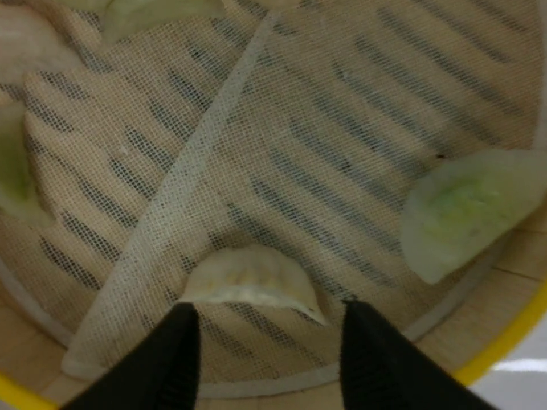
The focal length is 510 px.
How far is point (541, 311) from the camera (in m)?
0.157
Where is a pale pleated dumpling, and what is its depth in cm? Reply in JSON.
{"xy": [254, 277], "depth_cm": 18.2}
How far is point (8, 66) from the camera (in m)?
0.179
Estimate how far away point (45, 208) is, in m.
0.182
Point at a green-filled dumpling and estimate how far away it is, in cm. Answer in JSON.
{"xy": [468, 210], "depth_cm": 17.6}
